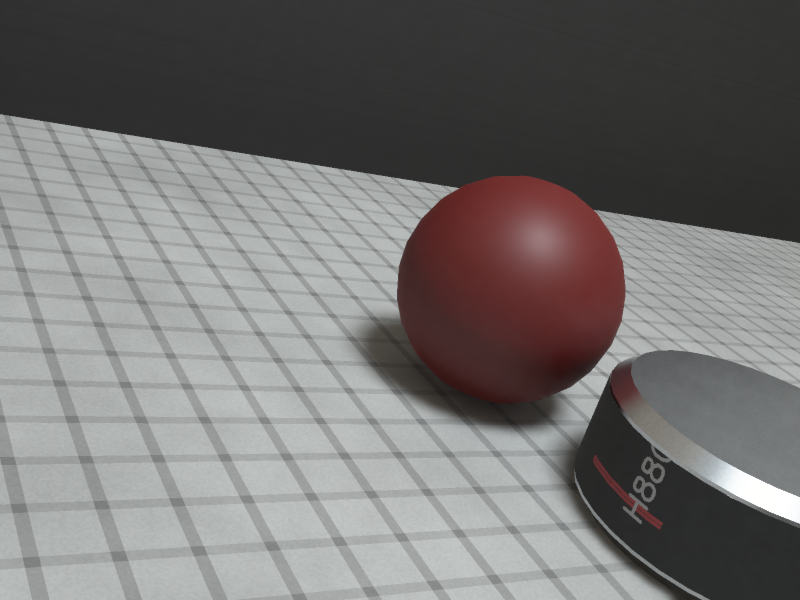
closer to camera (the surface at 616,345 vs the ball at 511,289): The ball at 511,289.
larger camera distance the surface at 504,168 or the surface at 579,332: The surface at 504,168.
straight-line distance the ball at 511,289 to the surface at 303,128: 349 mm.
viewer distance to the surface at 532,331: 259 mm.
